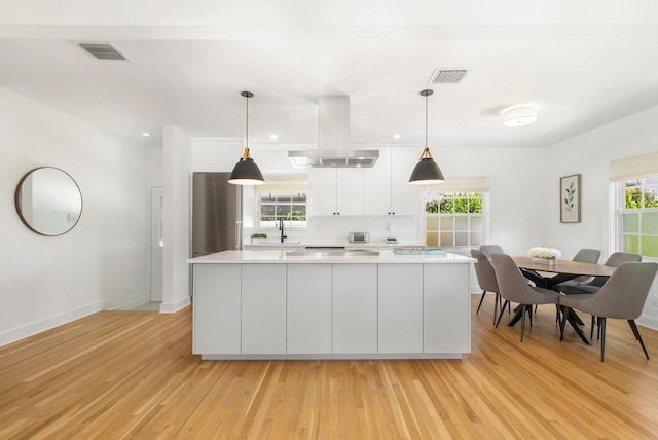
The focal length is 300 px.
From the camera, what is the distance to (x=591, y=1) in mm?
1674

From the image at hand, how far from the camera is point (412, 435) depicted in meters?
1.76

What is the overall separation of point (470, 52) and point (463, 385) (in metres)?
2.59

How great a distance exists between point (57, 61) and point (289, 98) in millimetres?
1997

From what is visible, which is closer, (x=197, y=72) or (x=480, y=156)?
(x=197, y=72)

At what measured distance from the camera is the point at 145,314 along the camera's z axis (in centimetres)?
412

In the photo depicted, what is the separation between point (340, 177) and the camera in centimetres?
516

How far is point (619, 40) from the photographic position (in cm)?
226

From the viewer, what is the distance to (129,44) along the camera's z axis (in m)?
2.29

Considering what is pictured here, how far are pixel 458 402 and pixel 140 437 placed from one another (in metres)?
2.01

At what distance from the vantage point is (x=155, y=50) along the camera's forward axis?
7.79ft

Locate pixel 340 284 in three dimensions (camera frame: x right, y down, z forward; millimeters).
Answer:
(107, 579, 2723)

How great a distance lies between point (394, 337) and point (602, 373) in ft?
5.53

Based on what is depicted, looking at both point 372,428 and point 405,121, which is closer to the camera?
point 372,428

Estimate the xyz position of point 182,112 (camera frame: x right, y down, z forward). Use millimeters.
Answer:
(-1808, -1326, 3727)

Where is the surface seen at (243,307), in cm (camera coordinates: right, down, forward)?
(-77, 79, 271)

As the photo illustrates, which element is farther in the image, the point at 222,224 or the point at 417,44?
the point at 222,224

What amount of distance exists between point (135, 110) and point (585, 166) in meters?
6.29

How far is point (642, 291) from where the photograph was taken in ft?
8.69

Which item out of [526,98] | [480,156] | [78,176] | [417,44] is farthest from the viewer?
[480,156]

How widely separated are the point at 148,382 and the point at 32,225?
243 centimetres

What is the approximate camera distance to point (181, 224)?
442 centimetres

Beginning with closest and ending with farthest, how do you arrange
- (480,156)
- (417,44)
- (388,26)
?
(388,26) → (417,44) → (480,156)
